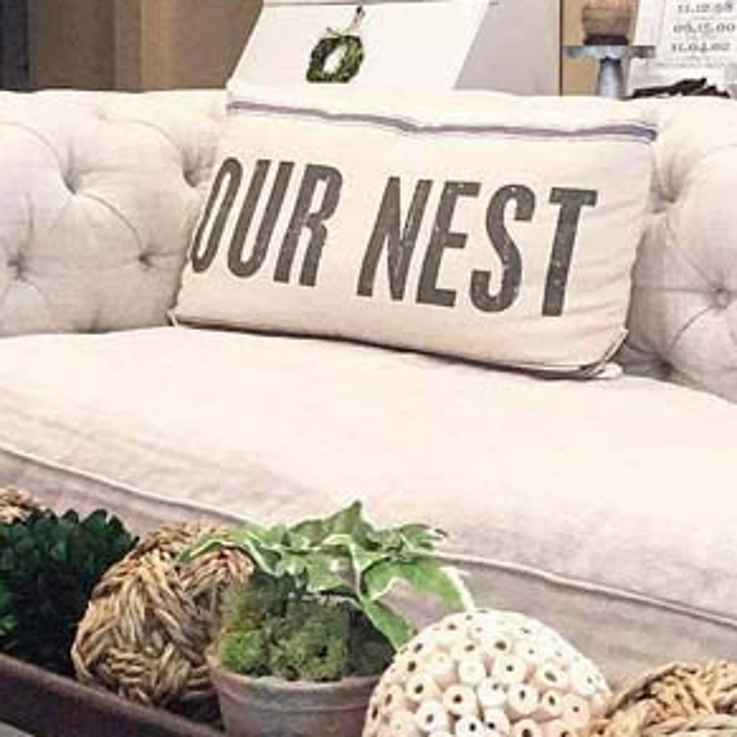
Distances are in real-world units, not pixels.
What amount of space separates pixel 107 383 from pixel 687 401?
0.63 metres

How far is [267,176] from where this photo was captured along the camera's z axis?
8.01 feet

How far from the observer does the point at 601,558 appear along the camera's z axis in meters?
1.54

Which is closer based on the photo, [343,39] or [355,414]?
[355,414]

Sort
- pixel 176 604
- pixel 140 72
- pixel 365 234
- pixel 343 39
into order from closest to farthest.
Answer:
pixel 176 604 < pixel 365 234 < pixel 343 39 < pixel 140 72

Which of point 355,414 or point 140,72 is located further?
point 140,72

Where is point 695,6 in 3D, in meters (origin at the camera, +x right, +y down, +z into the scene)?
(0.61, -0.68, 3.57)

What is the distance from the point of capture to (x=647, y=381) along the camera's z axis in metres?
2.24

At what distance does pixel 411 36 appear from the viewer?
4.23 m

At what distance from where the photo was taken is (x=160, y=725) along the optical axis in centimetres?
99

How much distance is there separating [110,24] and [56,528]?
4469 mm

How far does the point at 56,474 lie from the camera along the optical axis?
2014 mm

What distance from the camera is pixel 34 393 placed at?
212cm

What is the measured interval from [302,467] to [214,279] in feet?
2.38

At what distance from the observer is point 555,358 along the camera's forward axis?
2.16 metres

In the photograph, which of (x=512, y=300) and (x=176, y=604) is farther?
(x=512, y=300)

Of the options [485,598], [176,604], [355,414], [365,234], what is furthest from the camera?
[365,234]

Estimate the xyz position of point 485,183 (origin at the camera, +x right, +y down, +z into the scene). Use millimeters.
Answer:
(136, -216, 2240)

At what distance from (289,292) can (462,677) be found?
1.49m

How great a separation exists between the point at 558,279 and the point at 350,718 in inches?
49.2

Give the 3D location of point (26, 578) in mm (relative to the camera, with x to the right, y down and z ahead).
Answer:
(-200, 122, 1135)

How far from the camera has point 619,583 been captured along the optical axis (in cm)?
152

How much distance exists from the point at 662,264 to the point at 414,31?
206 centimetres
